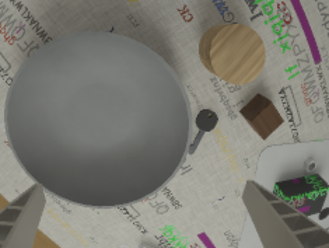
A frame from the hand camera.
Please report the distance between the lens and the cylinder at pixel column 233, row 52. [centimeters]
About 17.2 centimeters.
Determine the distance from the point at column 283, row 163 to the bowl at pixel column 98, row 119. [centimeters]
About 21.2 centimeters.
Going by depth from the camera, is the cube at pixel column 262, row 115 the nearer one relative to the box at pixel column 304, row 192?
Yes.
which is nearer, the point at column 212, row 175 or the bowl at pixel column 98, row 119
The bowl at pixel column 98, row 119.
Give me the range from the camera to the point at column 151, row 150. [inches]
About 8.6 inches.
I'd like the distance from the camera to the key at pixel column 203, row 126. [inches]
About 8.9 inches.
